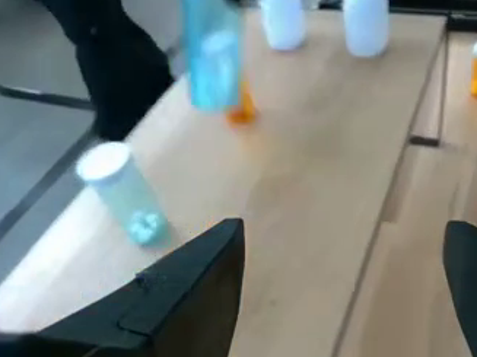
depth reading for the white cap @ (105, 159) (cm) = 24
the white cap @ (105, 159) width across (cm) = 3
